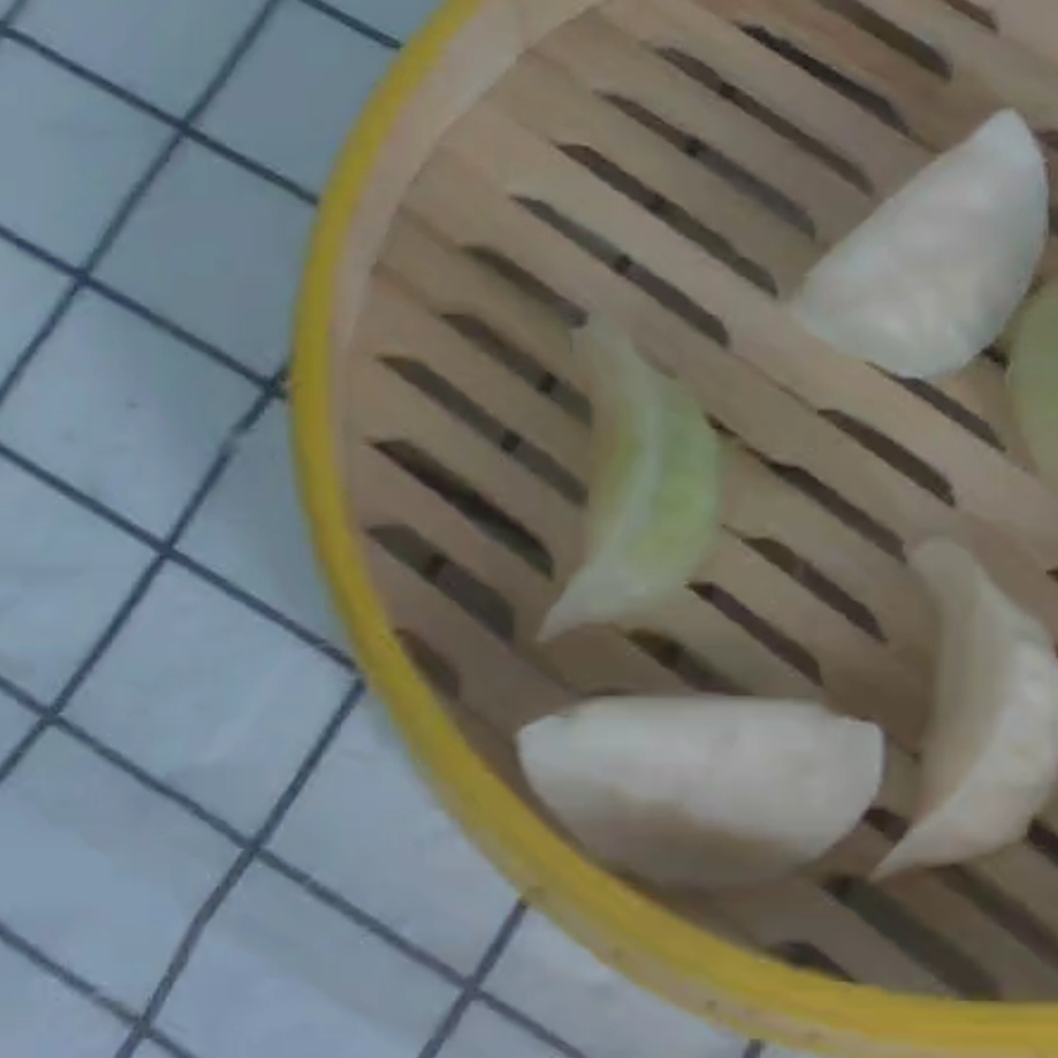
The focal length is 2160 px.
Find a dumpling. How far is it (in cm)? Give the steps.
Pixel: (944, 249)
Edges: (847, 354), (1048, 171)
Span in the image = √((1048 − 847)² + (354 − 171)²) = 272 px
Physical span ≈ 5.0 cm
Depth = focal length × physical span / span in the image = 2160 × 5.0 / 272 = 39.7 cm
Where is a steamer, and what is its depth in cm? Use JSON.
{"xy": [320, 430], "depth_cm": 36.9}
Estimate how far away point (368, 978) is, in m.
0.401
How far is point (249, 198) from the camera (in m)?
0.458
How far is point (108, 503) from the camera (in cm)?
43.8
